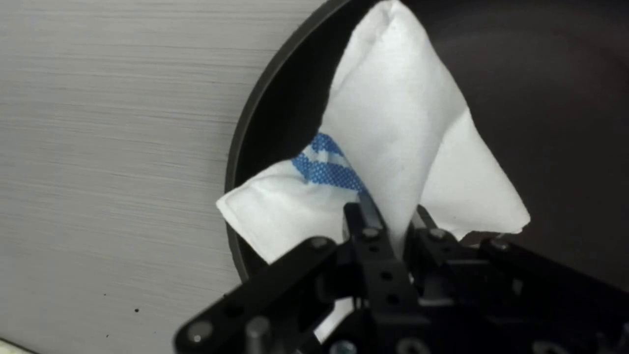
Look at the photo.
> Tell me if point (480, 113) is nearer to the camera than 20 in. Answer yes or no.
yes
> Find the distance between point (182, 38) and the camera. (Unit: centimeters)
Maybe 25 cm.
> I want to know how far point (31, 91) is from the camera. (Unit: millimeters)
Looks like 300 mm.
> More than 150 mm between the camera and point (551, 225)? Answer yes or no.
yes
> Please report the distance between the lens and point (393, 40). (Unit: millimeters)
Its depth is about 137 mm.
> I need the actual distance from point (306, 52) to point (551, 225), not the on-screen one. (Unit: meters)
Around 0.19 m, point to point.
